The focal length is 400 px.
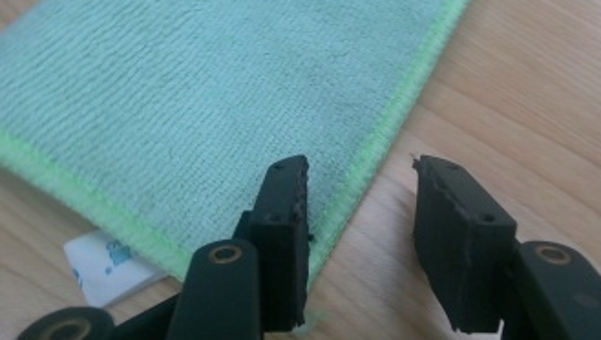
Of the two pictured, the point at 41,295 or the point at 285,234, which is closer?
the point at 285,234

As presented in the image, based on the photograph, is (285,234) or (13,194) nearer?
(285,234)

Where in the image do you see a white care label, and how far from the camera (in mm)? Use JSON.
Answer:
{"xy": [105, 265], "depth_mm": 116}

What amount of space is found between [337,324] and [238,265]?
49 millimetres

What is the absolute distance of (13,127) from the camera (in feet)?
0.373

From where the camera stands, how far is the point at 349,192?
10.2 cm

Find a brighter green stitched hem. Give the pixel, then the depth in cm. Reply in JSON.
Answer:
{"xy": [417, 75], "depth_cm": 11.9}

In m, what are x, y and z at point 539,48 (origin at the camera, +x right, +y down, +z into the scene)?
(0.082, -0.042, 0.129)

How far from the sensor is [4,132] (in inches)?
4.47

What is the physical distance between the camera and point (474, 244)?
6.6 centimetres

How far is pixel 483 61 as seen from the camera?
0.129 meters

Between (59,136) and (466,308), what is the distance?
4.28 inches

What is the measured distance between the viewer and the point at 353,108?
114 mm

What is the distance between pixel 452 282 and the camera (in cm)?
7.3

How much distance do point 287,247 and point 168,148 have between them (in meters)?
0.054

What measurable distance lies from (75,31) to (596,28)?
0.174 meters

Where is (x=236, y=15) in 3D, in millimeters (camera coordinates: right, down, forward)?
(-21, -51, 133)

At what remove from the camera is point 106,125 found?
0.113 meters
